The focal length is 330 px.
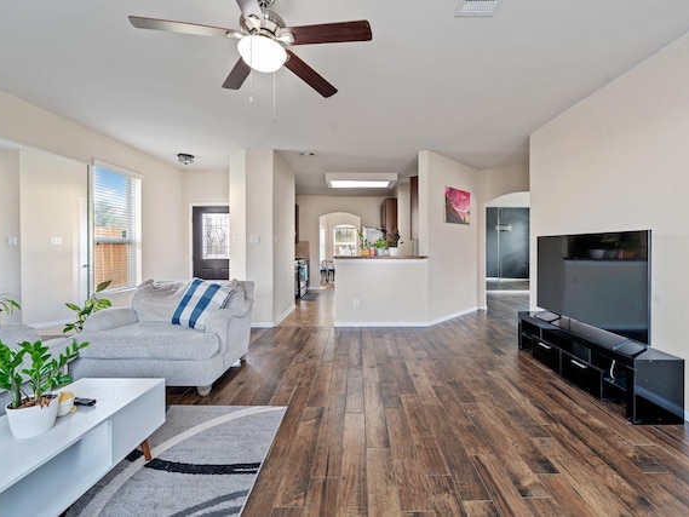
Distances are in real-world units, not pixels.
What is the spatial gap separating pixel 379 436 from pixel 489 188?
5.27 m

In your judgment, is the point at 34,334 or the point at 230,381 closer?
the point at 34,334

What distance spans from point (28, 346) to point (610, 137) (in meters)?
4.12

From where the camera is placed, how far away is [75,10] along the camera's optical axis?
6.93ft

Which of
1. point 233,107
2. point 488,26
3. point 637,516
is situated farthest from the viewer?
point 233,107

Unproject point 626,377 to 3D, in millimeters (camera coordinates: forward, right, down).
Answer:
(2233, 1959, 823)

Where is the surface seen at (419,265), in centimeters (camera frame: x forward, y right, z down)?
(497, 114, 11)

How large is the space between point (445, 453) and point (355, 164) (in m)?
4.77

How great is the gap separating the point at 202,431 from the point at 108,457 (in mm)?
649

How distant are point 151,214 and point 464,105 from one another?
5.07m

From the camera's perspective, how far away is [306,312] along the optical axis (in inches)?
239

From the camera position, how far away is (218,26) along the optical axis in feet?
7.40

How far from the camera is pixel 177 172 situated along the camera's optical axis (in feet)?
20.6

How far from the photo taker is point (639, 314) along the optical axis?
224 centimetres

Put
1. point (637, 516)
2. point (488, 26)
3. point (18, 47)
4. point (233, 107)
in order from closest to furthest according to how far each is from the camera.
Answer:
point (637, 516) < point (488, 26) < point (18, 47) < point (233, 107)

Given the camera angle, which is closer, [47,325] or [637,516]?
[637,516]

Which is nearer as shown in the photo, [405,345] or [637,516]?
[637,516]

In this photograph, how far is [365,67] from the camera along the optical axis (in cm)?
267

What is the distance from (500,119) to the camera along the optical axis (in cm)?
368

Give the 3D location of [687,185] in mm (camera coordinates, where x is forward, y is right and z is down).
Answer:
(2160, 2318, -490)

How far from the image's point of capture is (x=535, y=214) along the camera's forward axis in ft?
12.9

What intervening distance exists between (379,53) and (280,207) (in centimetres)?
328

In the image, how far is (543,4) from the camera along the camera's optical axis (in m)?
1.93
